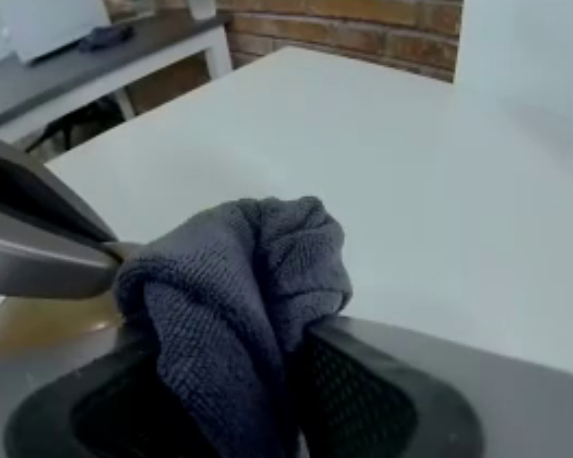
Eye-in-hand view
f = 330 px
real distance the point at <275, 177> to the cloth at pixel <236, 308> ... 17.4 cm.
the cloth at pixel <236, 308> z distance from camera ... 9.4 cm.
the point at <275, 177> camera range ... 25.6 cm.
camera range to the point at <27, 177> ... 14.3 cm.
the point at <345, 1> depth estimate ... 50.6 cm.
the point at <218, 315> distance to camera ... 9.3 cm.
